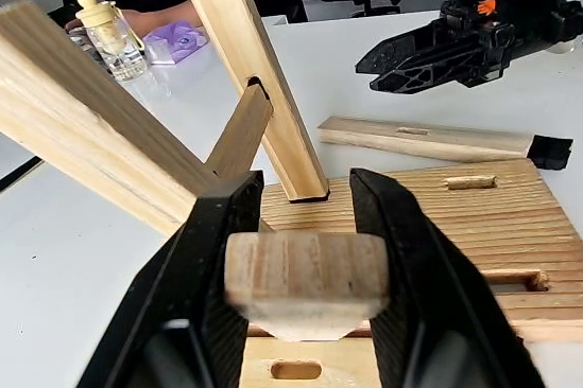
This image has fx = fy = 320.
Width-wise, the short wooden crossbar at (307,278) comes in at 3.1 cm.
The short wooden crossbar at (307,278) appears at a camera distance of 6.1 cm.
